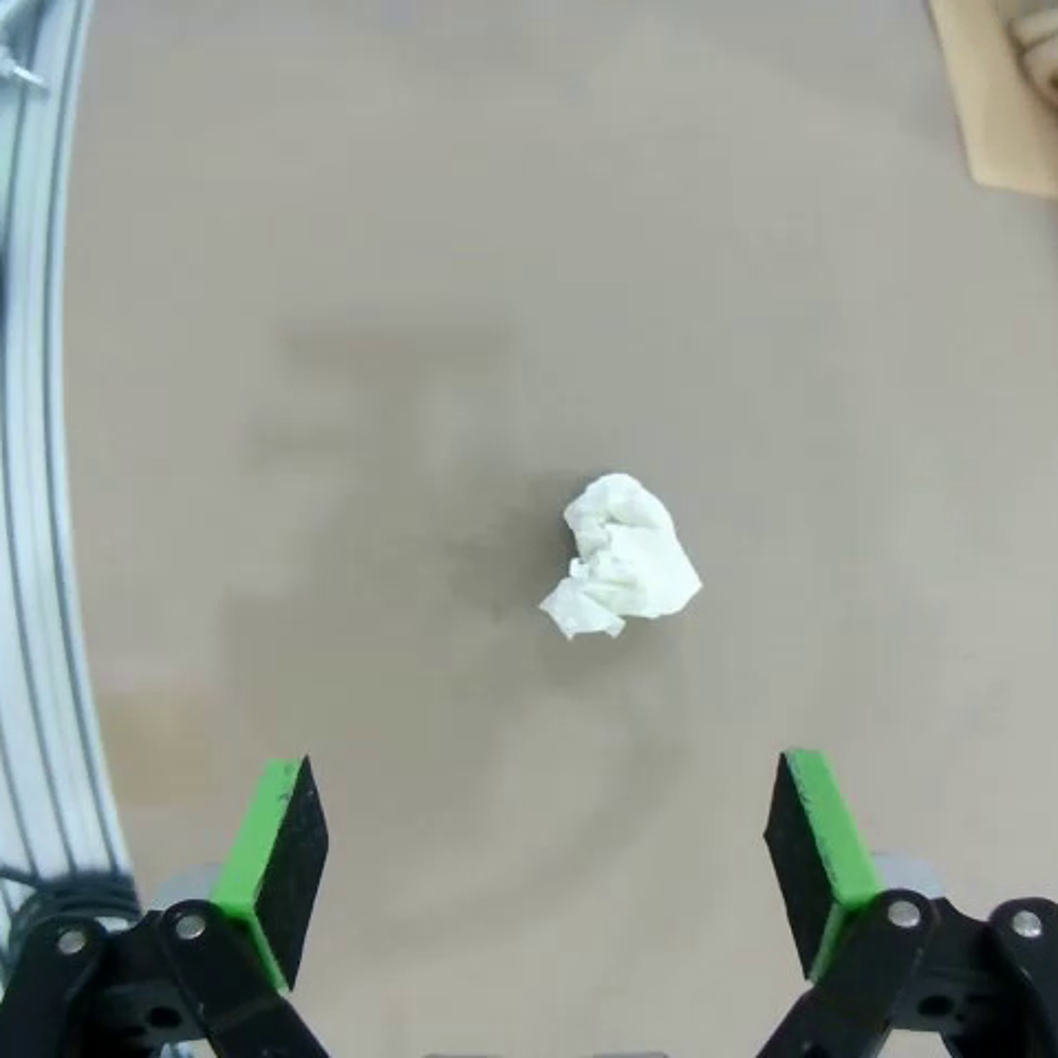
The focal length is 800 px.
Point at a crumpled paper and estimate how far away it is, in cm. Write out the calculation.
Location: (620, 558)
Opposite edges: (575, 499), (632, 618)
Size in pixels = sqrt((632 - 575)**2 + (618 - 499)**2) = 132 px
Physical size ~ 4.6 cm
Distance from the camera = focal length * physical size / size in pixels = 800 * 4.6 / 132 = 27.9 cm
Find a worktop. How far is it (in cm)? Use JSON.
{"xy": [402, 267], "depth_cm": 27.2}
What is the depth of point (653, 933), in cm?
31.6
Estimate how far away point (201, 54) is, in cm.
24.7
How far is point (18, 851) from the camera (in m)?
0.383
